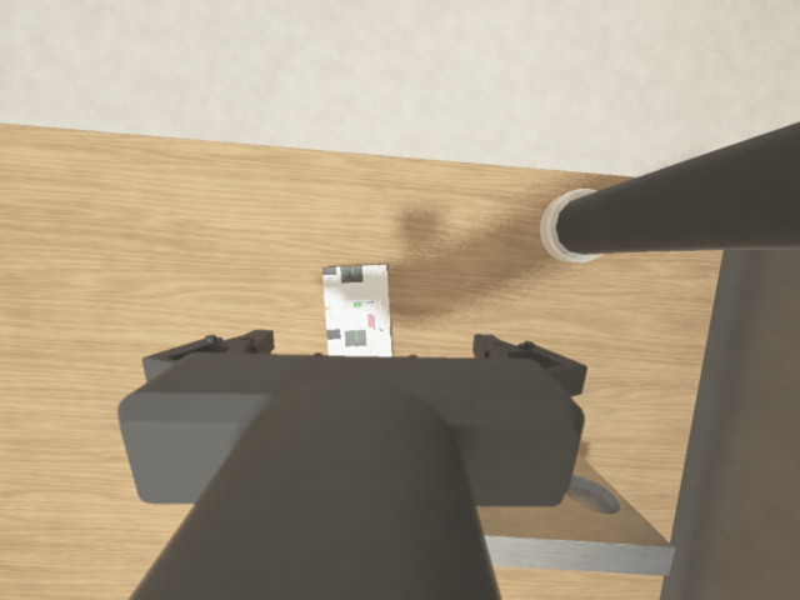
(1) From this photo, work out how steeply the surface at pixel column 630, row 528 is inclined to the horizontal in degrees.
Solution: 90
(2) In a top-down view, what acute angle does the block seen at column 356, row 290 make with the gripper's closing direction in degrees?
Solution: 86
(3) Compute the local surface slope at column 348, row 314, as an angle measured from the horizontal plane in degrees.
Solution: 0
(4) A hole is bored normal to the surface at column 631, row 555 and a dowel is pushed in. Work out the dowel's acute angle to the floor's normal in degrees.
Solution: 0
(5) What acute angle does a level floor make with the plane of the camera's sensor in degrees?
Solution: 7
